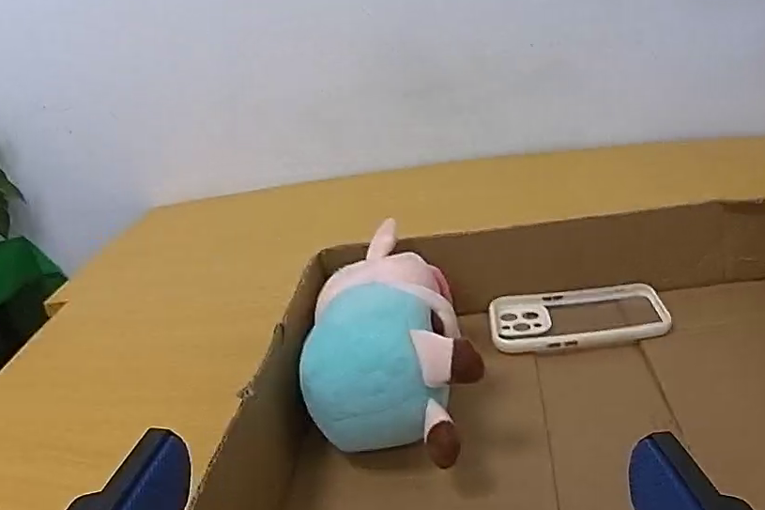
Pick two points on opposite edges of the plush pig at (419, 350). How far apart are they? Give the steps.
Real size ≈ 10.7 cm
Endpoints: (316, 320), (484, 370)
Size in the image = √((484 - 316)² + (370 - 320)²) = 175 px
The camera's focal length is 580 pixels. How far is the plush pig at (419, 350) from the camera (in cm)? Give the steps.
Depth = focal length × real size / size in the image = 580 × 10.7 / 175 = 35.5 cm
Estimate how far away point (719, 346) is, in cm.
40.5
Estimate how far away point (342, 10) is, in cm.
89.0
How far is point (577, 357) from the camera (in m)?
0.432
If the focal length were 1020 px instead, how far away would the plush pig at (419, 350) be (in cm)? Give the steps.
Depth = focal length × real size / size in the image = 1020 × 10.7 / 175 = 62.4 cm
